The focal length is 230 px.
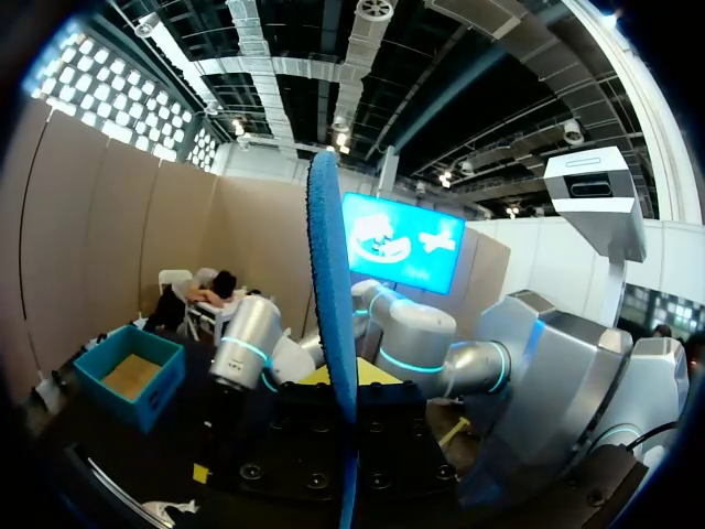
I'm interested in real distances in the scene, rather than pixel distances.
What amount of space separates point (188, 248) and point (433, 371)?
109.79 inches

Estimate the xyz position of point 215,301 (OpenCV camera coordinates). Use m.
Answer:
(-1.047, 0.242, 1.576)

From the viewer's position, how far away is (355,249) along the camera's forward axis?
1927 millimetres

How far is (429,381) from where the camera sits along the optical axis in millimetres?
344

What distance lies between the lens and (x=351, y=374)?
0.08 meters

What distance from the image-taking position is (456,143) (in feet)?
15.29

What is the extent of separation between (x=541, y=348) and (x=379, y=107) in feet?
19.06

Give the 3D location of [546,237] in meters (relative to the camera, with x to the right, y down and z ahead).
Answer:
(2.461, -0.410, 2.133)

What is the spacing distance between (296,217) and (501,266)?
250.6 cm

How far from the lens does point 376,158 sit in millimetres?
6717

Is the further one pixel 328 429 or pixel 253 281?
pixel 253 281

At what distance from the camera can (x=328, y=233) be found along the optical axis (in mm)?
66

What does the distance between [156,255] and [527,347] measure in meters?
2.89

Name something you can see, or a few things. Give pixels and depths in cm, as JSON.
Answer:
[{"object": "insole", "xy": [331, 276], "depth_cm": 6.7}]

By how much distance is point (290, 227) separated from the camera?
232.5 centimetres

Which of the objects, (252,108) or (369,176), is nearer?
(252,108)

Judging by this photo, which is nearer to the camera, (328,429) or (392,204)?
(328,429)

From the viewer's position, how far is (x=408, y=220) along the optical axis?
1.82 meters
